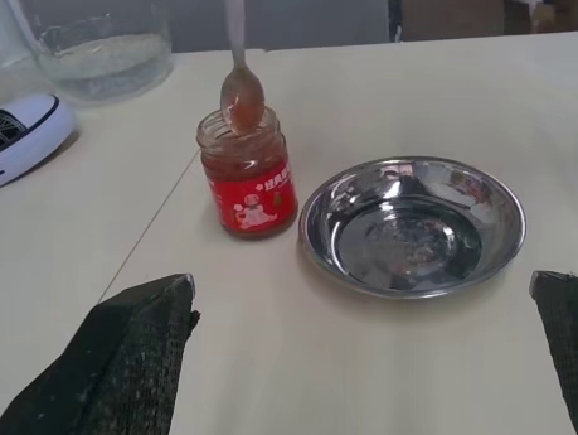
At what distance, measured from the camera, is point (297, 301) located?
30.3 cm

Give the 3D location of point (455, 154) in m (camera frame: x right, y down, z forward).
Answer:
(0.133, -0.050, 0.392)

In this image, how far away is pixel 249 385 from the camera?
26.1 centimetres

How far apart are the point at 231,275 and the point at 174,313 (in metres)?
0.24

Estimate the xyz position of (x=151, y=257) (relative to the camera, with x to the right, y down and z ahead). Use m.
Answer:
(-0.098, 0.029, 0.361)

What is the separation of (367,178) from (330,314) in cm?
11.4

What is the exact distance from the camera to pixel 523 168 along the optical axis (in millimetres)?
365

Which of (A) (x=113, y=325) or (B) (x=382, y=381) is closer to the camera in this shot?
(A) (x=113, y=325)

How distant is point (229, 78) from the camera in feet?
1.04

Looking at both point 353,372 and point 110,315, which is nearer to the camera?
point 110,315

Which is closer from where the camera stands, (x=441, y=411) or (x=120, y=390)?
(x=120, y=390)

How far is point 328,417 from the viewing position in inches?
9.38

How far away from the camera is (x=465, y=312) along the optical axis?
0.27 meters

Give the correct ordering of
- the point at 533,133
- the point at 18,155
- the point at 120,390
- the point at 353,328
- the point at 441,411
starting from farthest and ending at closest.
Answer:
the point at 18,155 → the point at 533,133 → the point at 353,328 → the point at 441,411 → the point at 120,390

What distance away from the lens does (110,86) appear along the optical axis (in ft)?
1.98

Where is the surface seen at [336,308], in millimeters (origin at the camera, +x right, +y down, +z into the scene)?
(28, 55, 293)

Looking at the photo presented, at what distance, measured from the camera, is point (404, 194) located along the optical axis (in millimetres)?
352

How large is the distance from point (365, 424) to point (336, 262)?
4.22 inches

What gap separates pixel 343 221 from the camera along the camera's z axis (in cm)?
34.2

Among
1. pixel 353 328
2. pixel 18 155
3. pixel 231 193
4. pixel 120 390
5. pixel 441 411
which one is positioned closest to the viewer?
pixel 120 390

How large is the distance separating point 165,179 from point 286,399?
25.1 cm
